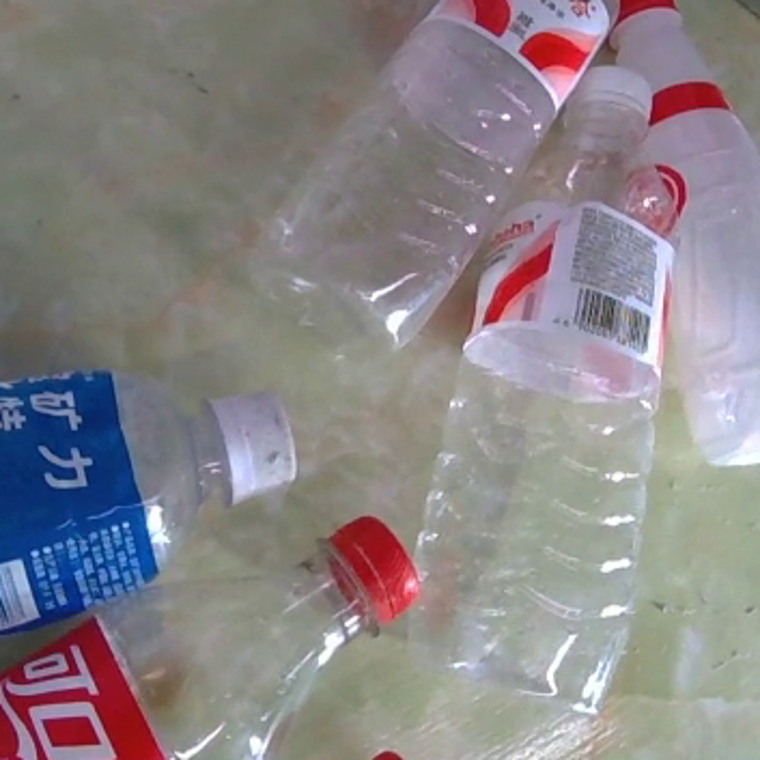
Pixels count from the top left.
Which half of the photo could you skip when looking for the red-labelled bottle at column 184, row 674, left or right?
right
Which side of the gripper, right or left, faces away from the red-labelled bottle at column 184, row 674 in the camera image?
right
